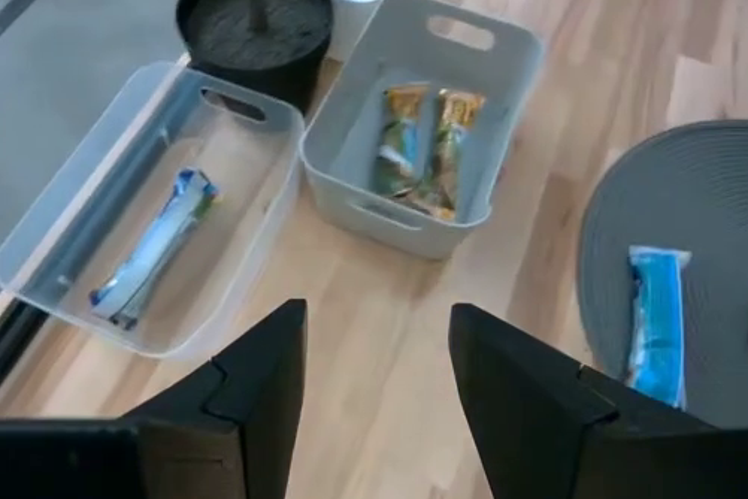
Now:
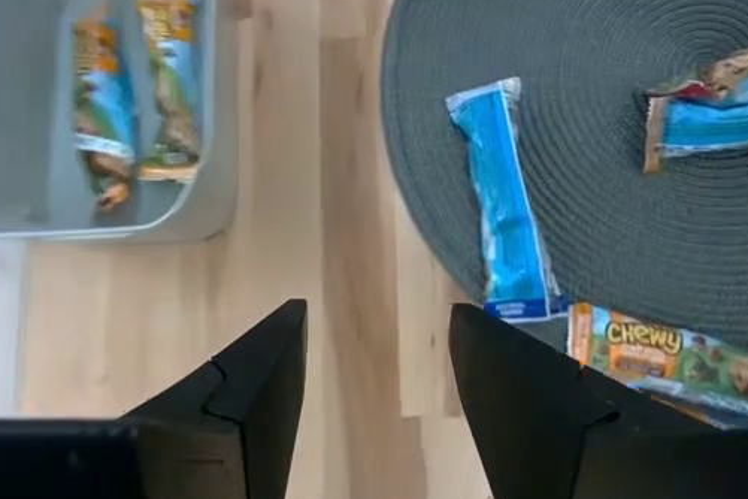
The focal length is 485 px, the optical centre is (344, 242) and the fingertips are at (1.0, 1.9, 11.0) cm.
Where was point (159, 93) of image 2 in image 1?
[440, 153]
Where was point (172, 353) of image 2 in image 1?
[369, 332]
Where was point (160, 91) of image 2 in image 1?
[442, 153]
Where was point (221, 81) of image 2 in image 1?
[486, 166]
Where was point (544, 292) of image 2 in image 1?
[676, 400]
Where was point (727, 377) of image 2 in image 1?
out of view
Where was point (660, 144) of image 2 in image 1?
out of view
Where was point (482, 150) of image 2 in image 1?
[652, 289]
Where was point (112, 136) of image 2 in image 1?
[402, 163]
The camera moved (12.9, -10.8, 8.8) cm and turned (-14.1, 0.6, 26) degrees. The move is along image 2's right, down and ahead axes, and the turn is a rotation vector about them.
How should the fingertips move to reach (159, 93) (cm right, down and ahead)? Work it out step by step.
Same point in image 1: (440, 153)
Lens distortion: small
Corrected for the turn = (440, 153) rotated by (14.1, -0.6, -26) degrees = (362, -11)
Shift in x = 362 - 159 = 203 px
Pixels from centre = 362 - 344 = 18 px
Depth = (focal length * move right - pixels from centre * move ahead) / shift = (485 * 12.9 - 18 * 8.8) / 203 = (6256.5 - 158.4) / 203 = 6098.1 / 203 = 30.0 cm
Right of the camera ~ -11.6 cm
Down from the camera ~ -9.3 cm
From the fingertips = (right, down, depth) - fingertips = (-11.6, -9.3, 30.0) - (1.0, 1.9, 11.0) = (-12.6, -11.2, 19.0) cm
Is that point where the fingertips would close? no
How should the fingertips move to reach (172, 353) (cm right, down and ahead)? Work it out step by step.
Same point in image 1: (369, 332)
Lens distortion: small
Corrected for the turn = (369, 332) rotated by (14.1, -0.6, -26) degrees = (374, 197)
Shift in x = 374 - 172 = 202 px
Pixels from centre = 374 - 344 = 30 px
Depth = (focal length * move right - pixels from centre * move ahead) / shift = (485 * 12.9 - 30 * 8.8) / 202 = (6256.5 - 264) / 202 = 5992.5 / 202 = 29.7 cm
Right of the camera = (x - centre x) * depth / focal length = (172 - 344) * 29.7 / 485 = -10.5 cm
Down from the camera = (y - centre y) * depth / focal length = (353 - 242) * 29.7 / 485 = 6.8 cm
From the fingertips = (right, down, depth) - fingertips = (-10.5, 6.8, 29.7) - (1.0, 1.9, 11.0) = (-11.5, 4.9, 18.7) cm
Is that point where the fingertips would close? no
